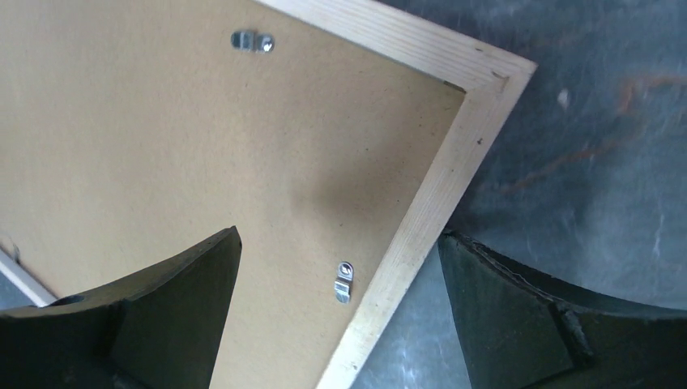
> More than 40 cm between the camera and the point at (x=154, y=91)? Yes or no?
no
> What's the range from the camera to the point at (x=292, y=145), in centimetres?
17.2 cm from the camera.
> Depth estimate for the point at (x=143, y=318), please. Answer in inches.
I'd say 3.1 in.
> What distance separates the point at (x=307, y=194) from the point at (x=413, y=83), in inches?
They're about 2.9 in apart.
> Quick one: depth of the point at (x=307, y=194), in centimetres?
Somewhere near 17.6 cm.
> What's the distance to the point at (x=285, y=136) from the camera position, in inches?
6.8 in, roughly.
